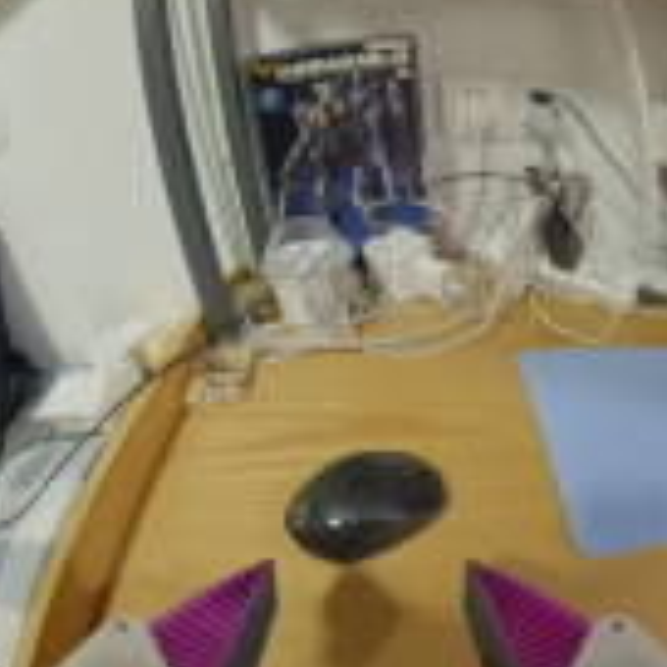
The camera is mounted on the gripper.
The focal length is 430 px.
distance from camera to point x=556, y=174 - 45.8 centimeters.
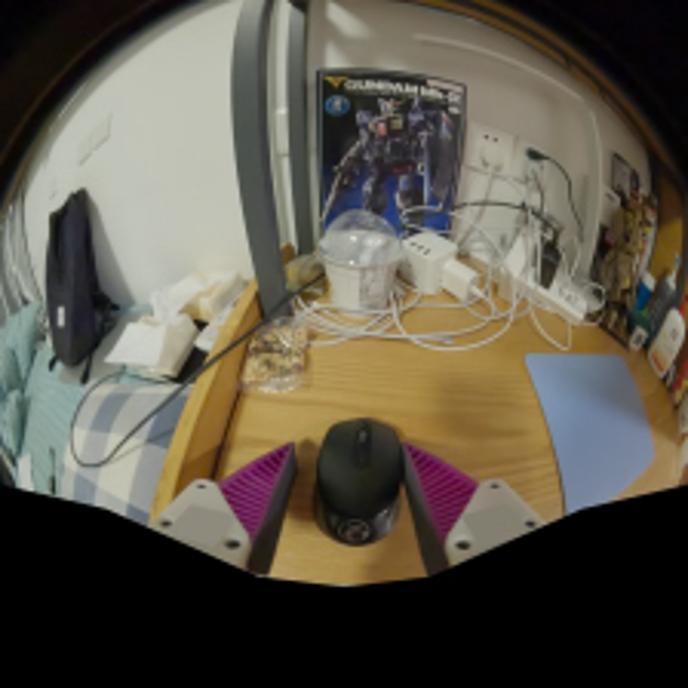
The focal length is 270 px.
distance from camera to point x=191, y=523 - 6.8 centimeters.
